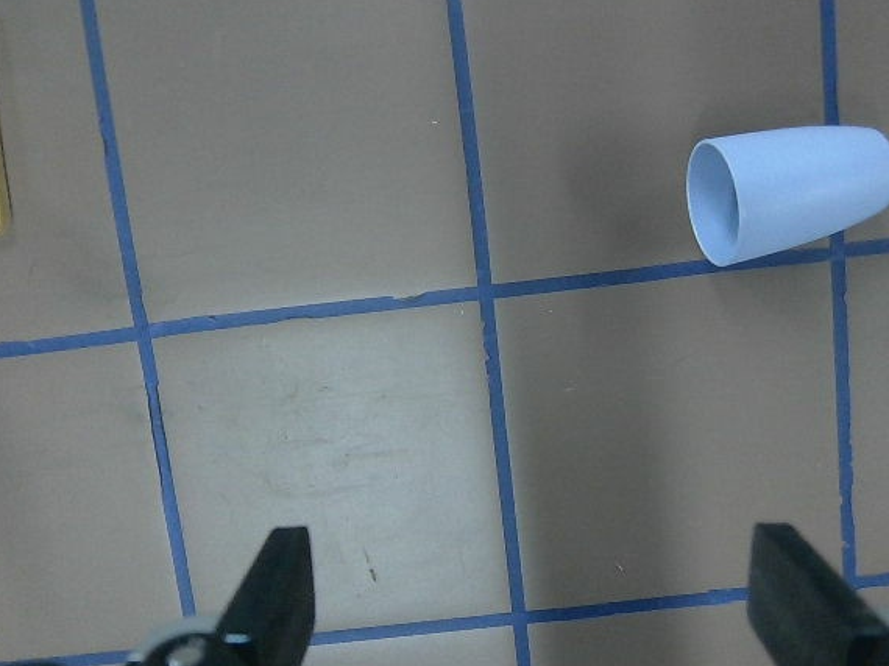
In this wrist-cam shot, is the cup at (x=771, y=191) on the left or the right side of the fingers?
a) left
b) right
b
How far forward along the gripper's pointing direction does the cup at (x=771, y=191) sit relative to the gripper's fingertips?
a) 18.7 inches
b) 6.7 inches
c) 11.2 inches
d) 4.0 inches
c
